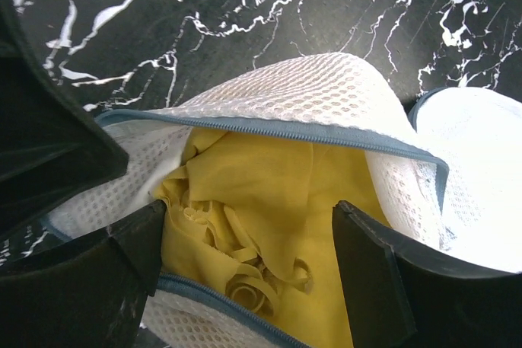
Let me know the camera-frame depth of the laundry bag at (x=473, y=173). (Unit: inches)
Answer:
9.1 inches
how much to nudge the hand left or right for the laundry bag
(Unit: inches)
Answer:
6.1 inches right
